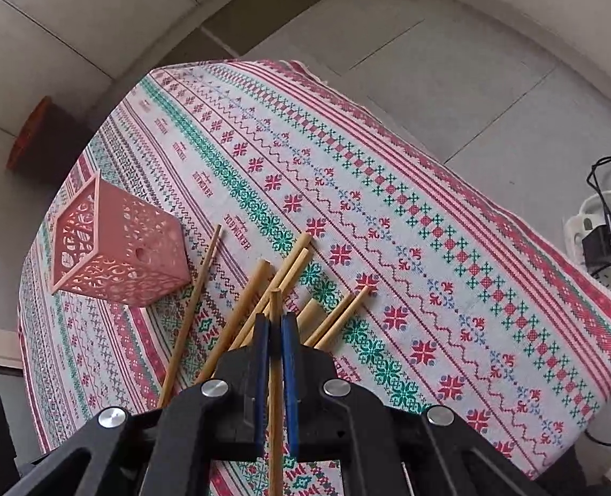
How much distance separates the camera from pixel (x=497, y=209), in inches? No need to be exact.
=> 8 inches
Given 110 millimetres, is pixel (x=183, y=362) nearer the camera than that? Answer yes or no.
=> No
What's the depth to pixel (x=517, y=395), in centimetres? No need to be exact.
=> 15 centimetres
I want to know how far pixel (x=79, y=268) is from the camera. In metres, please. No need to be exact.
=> 0.19 metres
